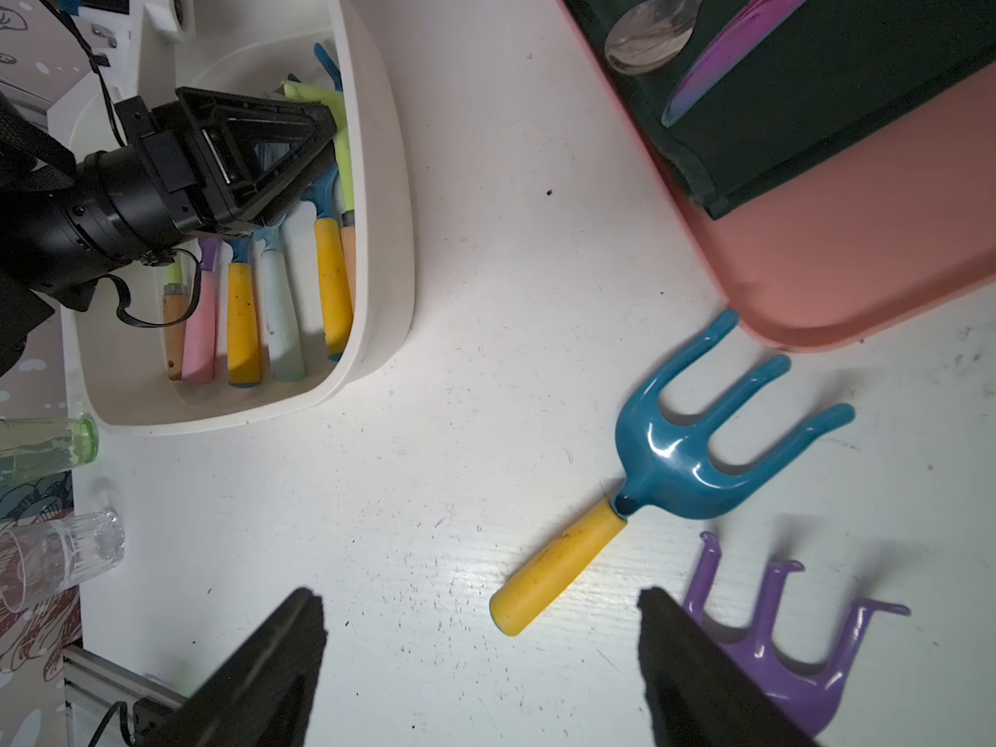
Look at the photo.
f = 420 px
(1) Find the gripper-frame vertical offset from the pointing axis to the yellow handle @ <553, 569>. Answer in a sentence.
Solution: It's 0.115 m down.
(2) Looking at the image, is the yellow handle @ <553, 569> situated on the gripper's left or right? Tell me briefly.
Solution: My answer: right.
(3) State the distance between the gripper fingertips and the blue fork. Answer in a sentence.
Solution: The blue fork is 0.165 m away.
